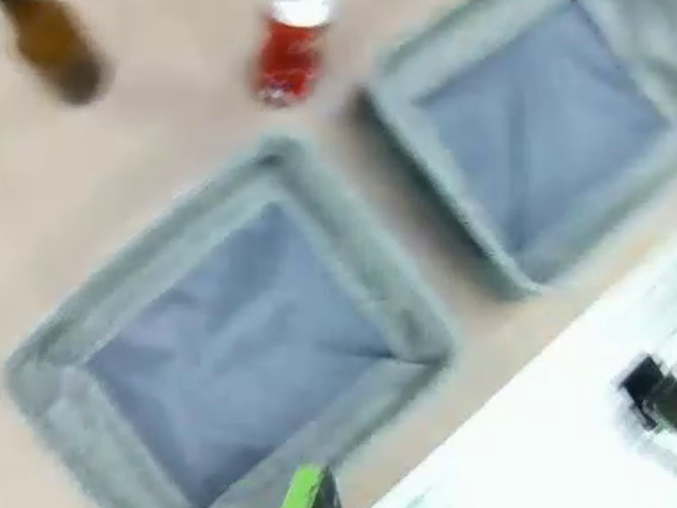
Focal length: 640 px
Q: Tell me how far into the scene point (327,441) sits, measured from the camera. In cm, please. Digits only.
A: 49.8
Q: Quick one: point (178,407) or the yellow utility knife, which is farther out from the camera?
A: not in this picture
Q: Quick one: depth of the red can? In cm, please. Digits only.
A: 42.9
